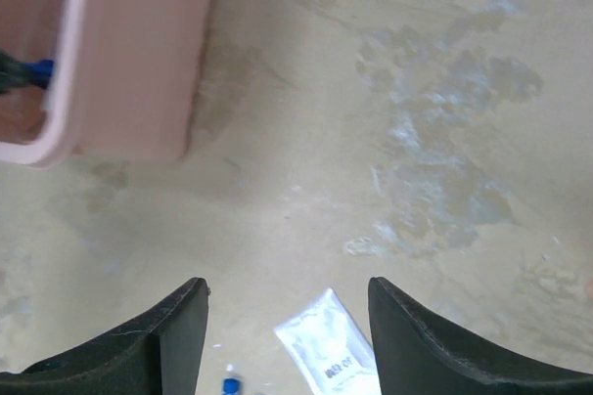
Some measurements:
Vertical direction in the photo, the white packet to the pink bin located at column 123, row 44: up.
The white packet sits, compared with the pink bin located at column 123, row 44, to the right in the photo.
